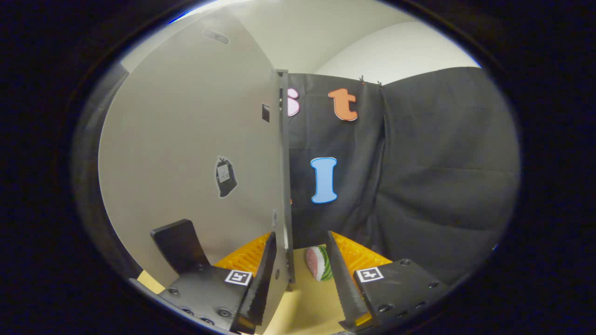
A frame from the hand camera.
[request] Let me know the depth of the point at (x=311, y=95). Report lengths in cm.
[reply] ~76.1 centimeters
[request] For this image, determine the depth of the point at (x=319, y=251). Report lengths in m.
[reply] ~0.612 meters
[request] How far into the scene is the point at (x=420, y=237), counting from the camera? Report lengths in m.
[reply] ~0.584 meters
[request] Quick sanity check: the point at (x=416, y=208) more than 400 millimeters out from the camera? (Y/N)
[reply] Y
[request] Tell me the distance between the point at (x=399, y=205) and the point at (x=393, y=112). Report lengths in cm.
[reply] ~67.2 centimeters
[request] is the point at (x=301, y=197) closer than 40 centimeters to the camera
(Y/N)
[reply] N
